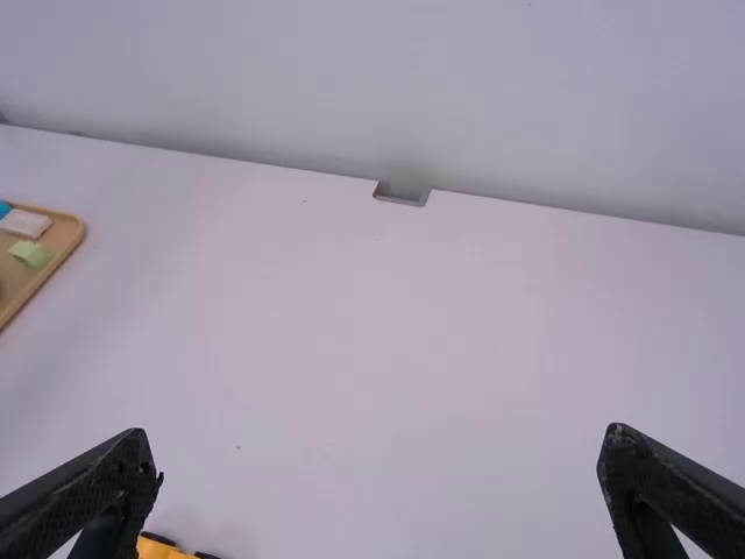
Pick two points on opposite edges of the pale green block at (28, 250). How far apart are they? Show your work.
Real size ≈ 3.9 cm
Endpoints: (17, 243), (45, 263)
Size in pixels = √((45 − 17)² + (263 − 243)²) = 34 px
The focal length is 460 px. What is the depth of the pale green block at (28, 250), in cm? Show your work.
Distance from the camera = focal length × real size / size in pixels = 460 × 3.9 / 34 = 52.8 cm
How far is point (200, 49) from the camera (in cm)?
52.7
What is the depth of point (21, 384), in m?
0.449
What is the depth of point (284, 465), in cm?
36.9
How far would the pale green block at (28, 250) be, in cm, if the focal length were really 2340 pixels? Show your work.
Distance from the camera = focal length × real size / size in pixels = 2340 × 3.9 / 34 = 268.4 cm
